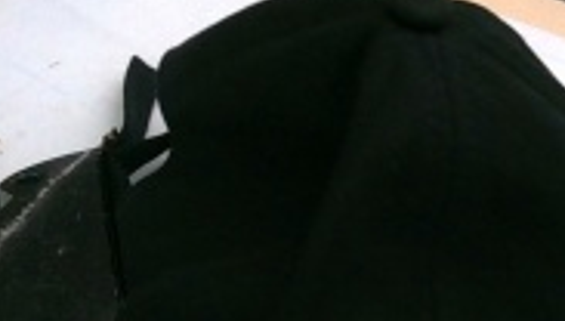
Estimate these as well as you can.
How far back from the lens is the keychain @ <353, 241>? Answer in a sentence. The camera can't see the keychain from here.
How far apart, point to point, are the spot at pixel <548, 313> and the spot at pixel <470, 100>? Answer in a sentence. I get 55 millimeters.
Of the two, the spot at pixel <180, 263> and the spot at pixel <4, 239>, which one is farther back? Answer in a sentence. The spot at pixel <180, 263> lies farther out.
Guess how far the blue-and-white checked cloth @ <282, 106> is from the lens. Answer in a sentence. I don't see the blue-and-white checked cloth anywhere in the frame.
Please tell me the depth of the cap @ <418, 229> as seen from the camera. Tell me briefly. 144 millimeters, roughly.
